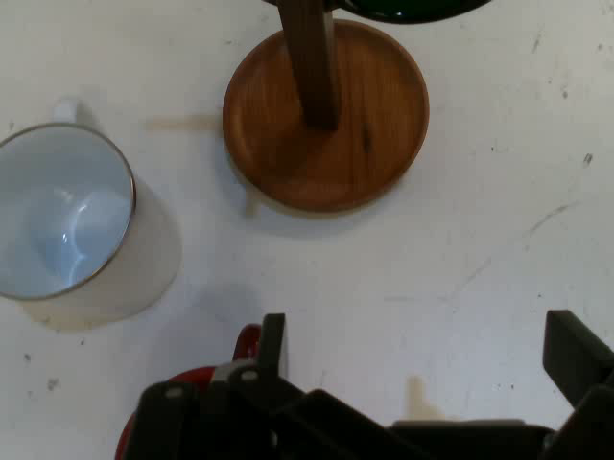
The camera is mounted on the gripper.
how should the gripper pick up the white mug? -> Open the jaws over the rim and pinch the near wall gently, keeping clear of the wooden stand.
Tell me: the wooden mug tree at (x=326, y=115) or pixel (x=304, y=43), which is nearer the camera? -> pixel (x=304, y=43)
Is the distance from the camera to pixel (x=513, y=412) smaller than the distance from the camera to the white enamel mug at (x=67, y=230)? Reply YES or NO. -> YES
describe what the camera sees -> A scuffed white surface with a white mug on the left, a wooden stand with a round base at the top, part of a glossy green object above it, and a red object partly hidden by the black gripper at the bottom.
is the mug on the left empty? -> Yes, looks empty.
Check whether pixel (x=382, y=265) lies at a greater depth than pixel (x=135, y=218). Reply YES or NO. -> YES
